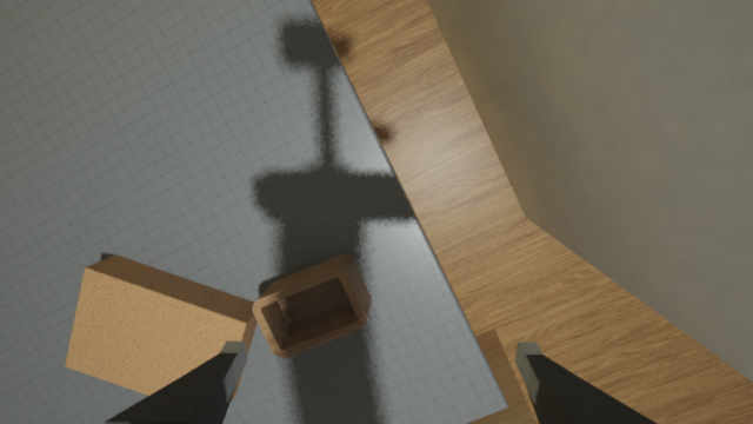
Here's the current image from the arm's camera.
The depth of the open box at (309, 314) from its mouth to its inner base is 0.043 m.
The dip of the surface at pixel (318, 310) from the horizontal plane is 0°.
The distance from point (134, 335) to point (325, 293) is 0.200 m.
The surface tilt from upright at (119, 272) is 1°.
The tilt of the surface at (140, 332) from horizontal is 0°.
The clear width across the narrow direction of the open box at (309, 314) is 0.049 m.
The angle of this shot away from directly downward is 11°.
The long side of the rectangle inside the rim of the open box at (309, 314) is 0.087 m.
